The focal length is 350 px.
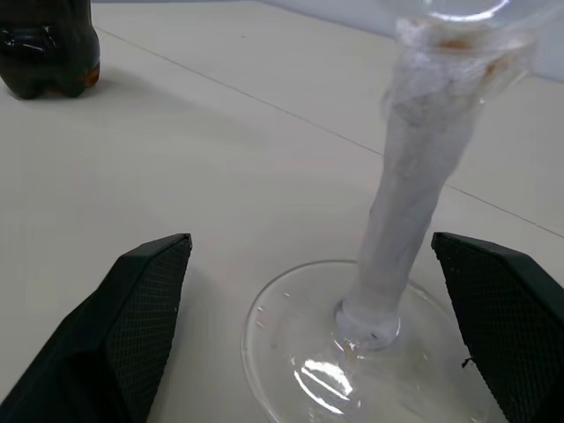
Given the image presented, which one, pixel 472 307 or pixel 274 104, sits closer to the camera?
pixel 472 307

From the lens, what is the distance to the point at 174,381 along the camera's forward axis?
0.299ft

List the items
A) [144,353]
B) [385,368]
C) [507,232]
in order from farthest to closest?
[507,232] > [385,368] > [144,353]

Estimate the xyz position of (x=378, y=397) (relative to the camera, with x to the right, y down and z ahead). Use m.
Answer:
(0.027, 0.050, 0.094)

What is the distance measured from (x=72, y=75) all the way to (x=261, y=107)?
0.121 m

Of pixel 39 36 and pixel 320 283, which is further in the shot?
pixel 39 36

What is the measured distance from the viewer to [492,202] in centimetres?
18.6

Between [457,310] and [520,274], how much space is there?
0.89 inches

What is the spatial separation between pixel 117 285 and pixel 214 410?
1.71 inches

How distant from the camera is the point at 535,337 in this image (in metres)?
0.062

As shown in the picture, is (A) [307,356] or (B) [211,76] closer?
(A) [307,356]

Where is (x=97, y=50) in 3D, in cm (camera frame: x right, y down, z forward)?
(-11.4, -10.2, 22.3)

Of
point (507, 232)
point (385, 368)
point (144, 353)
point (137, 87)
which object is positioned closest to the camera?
point (144, 353)

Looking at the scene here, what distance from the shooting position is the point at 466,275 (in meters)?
0.084

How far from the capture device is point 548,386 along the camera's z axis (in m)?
0.060

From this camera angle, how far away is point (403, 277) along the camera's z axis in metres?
0.102

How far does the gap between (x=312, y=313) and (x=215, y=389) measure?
3.7cm

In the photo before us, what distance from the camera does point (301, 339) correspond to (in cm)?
10.5

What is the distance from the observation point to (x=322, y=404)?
9.2 centimetres

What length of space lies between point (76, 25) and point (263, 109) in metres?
0.123

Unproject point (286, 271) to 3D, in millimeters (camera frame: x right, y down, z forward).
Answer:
(3, 21, 125)

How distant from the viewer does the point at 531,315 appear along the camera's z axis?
0.063m
